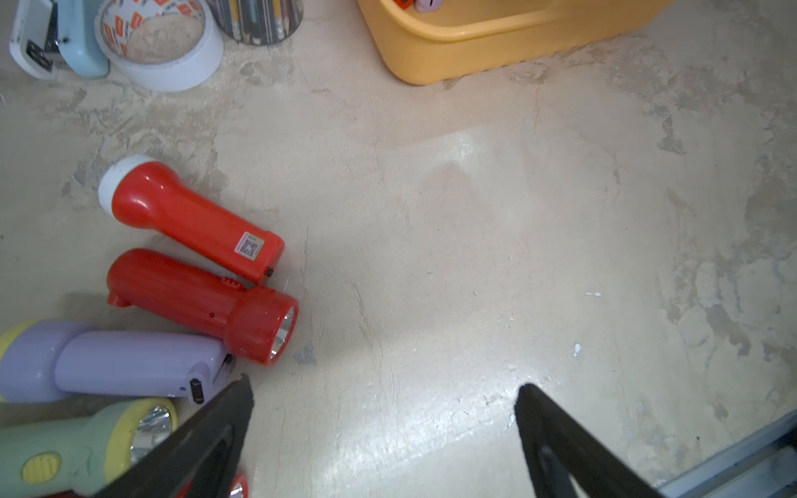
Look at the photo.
A horizontal line sweeps up the photo from the bottom edge. Which of the red flashlight at column 145, row 196 or the lavender flashlight at column 62, row 358 does it touch first?
The lavender flashlight
If the camera fired its flash, would the tape roll at column 178, row 75 catch less of that light than the lavender flashlight at column 62, row 358?
Yes
After a horizontal flip of this frame, like a selfie preview, where would the tape roll at column 178, row 75 appear: left or right?
Right
In standard image coordinates, is the x value of the tape roll at column 178, row 75 greater than half the image width?
No
